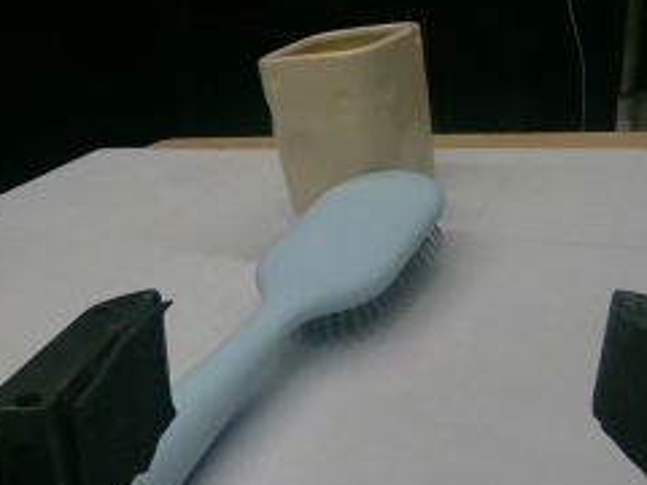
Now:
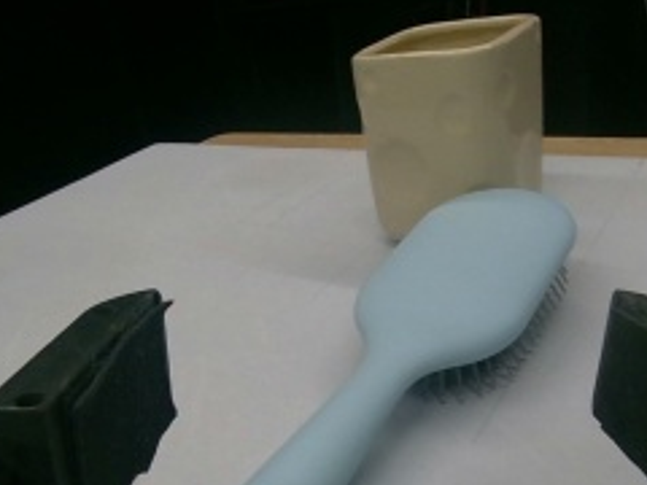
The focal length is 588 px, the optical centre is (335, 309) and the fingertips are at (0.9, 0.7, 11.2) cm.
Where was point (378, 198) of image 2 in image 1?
[289, 185]
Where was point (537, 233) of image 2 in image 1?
[412, 203]
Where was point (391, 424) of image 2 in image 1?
[282, 363]
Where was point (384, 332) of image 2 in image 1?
[277, 288]
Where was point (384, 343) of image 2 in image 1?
[276, 297]
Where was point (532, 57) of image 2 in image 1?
[412, 59]
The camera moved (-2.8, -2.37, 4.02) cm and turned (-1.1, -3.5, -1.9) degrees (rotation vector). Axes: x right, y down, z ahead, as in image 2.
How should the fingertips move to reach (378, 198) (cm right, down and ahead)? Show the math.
In image 1: (289, 185)
Lens distortion: small
Without the rotation = (289, 185) rotated by (1.1, 3.5, 1.9) degrees = (329, 173)
Parallax in x = 329 - 378 = -49 px
Pixels from centre = 329 - 335 = -6 px
Depth = (focal length * move right - pixels from centre * move ahead) / parallax = (588 * (-2.8) - (-6) * 4.02) / (-49) = (-1646.4 - (-24.12)) / (-49) = -1622.28 / (-49) = 33.1 cm
Right of the camera = (x - centre x) * depth / focal length = (378 - 335) * 33.1 / 588 = 2.4 cm
Down from the camera = (y - centre y) * depth / focal length = (198 - 309) * 33.1 / 588 = -6.2 cm
Offset = (right, down, depth) - fingertips = (2.4, -6.2, 33.1) - (0.9, 0.7, 11.2) = (1.5, -6.9, 21.9) cm
Would closing now pinch that exact spot? no
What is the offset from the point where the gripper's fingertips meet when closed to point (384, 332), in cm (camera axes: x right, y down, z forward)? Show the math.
In image 1: (277, 288)
Lens distortion: small
Without the rotation = (277, 288) rotated by (1.1, 3.5, 1.9) degrees = (314, 275)
Parallax in x = 314 - 384 = -70 px
Pixels from centre = 314 - 335 = -21 px
Depth = (focal length * move right - pixels from centre * move ahead) / parallax = (588 * (-2.8) - (-21) * 4.02) / (-70) = (-1646.4 - (-84.42)) / (-70) = -1561.98 / (-70) = 22.3 cm
Right of the camera = (x - centre x) * depth / focal length = (384 - 335) * 22.3 / 588 = 1.9 cm
Down from the camera = (y - centre y) * depth / focal length = (332 - 309) * 22.3 / 588 = 0.9 cm
Offset = (right, down, depth) - fingertips = (1.9, 0.9, 22.3) - (0.9, 0.7, 11.2) = (1.0, 0.2, 11.1) cm
Would closing now pinch that exact spot? no
